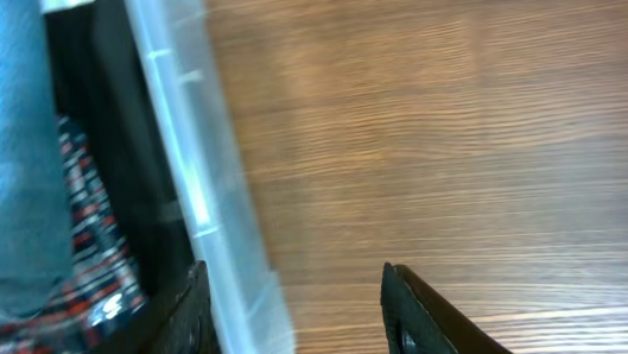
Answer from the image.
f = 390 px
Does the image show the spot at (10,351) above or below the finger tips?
below
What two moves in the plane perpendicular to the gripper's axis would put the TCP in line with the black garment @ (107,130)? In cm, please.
left 12.7 centimeters, down 2.5 centimeters
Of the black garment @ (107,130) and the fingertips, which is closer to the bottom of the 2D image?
the fingertips
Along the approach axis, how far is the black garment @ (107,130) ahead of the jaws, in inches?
6.0 inches
